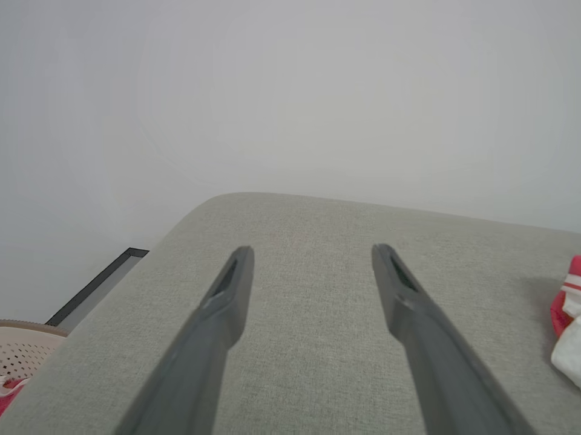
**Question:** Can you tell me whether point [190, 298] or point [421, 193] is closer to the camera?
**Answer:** point [190, 298]

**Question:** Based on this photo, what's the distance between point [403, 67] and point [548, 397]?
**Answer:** ~50.8 cm

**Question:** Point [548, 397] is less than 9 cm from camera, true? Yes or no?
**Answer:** no

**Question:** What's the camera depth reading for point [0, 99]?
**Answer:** ~53.3 cm

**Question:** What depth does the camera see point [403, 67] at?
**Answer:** ~50.9 cm

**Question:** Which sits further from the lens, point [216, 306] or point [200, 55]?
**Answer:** point [200, 55]

